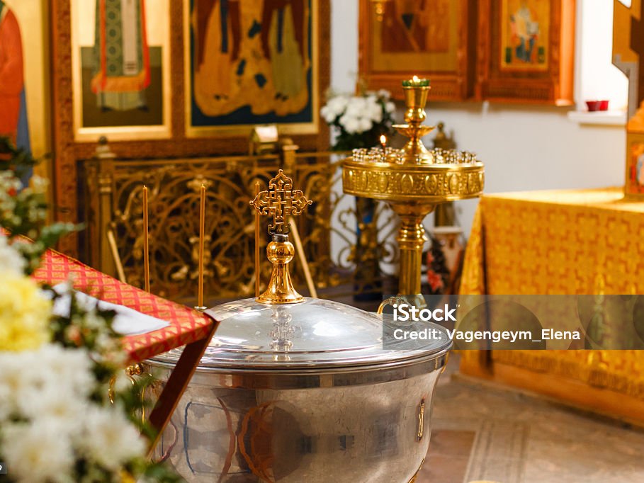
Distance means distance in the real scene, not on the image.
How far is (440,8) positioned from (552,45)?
1.13m

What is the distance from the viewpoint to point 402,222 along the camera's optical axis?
147 inches

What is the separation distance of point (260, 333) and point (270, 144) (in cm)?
480

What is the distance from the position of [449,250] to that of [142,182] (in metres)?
1.86

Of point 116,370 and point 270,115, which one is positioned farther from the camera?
point 270,115

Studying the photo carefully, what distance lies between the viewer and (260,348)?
7.17ft

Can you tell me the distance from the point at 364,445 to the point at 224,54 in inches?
212

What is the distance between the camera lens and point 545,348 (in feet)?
17.3

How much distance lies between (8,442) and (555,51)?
5.73 meters

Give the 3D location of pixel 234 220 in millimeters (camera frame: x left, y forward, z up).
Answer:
(529, 6570, 126)

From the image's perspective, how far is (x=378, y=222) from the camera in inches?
318

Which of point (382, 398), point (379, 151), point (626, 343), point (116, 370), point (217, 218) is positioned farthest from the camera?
point (217, 218)

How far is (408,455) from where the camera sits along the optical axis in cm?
221

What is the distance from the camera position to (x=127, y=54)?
267 inches

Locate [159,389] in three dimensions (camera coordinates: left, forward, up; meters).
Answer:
(0.34, 2.32, -0.32)

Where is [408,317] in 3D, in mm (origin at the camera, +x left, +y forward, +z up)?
(-250, 3161, -221)

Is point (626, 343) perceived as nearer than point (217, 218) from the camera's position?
Yes

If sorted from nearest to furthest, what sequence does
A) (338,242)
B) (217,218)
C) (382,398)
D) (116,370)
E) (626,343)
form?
1. (116,370)
2. (382,398)
3. (626,343)
4. (217,218)
5. (338,242)

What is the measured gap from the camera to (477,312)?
212 inches

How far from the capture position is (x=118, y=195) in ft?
20.0

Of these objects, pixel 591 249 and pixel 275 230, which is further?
pixel 591 249

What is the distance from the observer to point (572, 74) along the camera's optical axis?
629 centimetres

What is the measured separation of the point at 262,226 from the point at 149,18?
4.86ft
